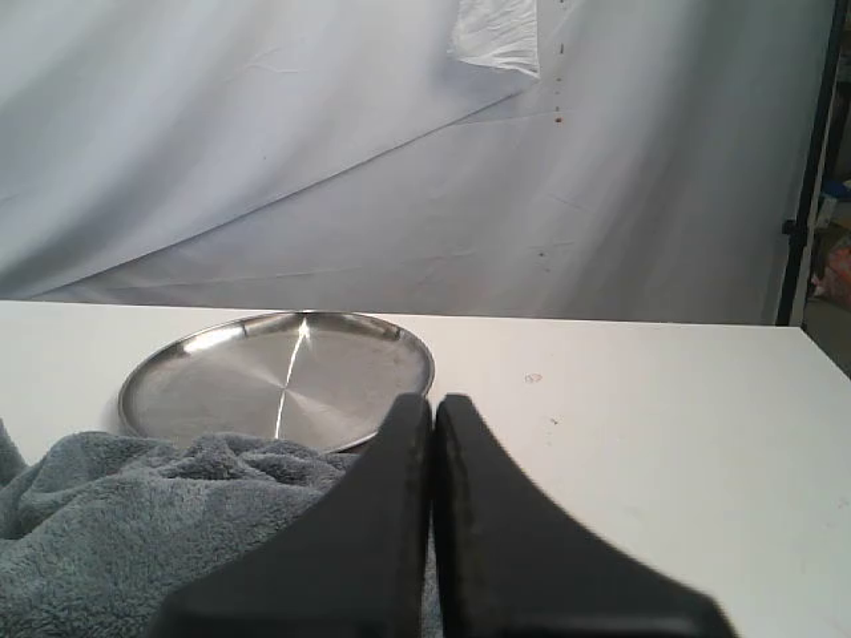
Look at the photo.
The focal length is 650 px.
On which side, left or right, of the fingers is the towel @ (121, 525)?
Left.
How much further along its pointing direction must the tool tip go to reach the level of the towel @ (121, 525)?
~5.5 in.
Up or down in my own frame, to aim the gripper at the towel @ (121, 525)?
Down.
